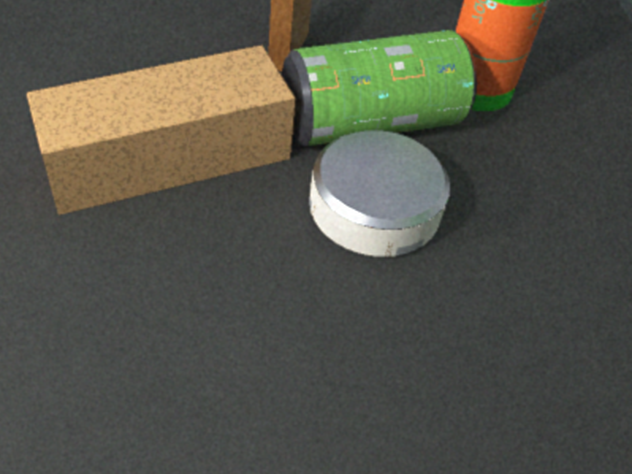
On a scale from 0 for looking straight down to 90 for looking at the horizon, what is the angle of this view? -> about 40 deg
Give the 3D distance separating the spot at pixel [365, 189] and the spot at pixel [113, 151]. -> about 15.6 centimetres
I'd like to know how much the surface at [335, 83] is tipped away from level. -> about 37 deg
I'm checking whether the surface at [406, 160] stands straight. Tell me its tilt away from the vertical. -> about 90 deg
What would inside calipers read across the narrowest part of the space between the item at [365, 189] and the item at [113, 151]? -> about 2.8 centimetres
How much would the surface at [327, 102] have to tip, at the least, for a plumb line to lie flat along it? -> about 33 deg
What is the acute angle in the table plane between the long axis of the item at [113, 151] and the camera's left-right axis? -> about 23 deg
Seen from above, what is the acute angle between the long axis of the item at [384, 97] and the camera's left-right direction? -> about 17 deg
